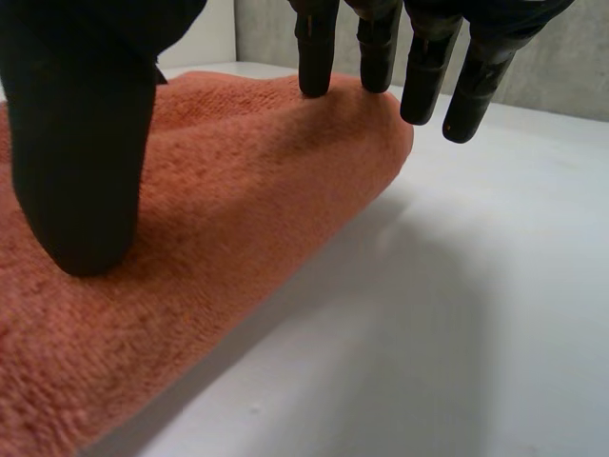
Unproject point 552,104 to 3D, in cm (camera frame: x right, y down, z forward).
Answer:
(35.1, -16.9, 51.8)

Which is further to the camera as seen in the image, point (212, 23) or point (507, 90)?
point (212, 23)

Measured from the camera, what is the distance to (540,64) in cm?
51.0

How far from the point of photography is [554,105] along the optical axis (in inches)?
20.37

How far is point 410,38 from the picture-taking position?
60.2cm

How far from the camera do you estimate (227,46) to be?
2.680ft

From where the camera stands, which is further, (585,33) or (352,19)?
(352,19)

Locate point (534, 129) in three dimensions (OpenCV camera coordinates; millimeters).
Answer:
(280, -115, 447)

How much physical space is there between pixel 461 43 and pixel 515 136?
8.76 inches

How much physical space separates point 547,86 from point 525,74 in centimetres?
3.3

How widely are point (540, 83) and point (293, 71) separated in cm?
43.0

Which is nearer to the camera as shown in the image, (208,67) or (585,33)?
(585,33)

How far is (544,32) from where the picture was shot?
0.496 m

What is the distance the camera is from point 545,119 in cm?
49.1

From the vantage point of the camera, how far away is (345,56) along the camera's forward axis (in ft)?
2.270

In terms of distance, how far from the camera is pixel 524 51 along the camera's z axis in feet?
1.694

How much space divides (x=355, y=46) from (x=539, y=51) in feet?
0.962
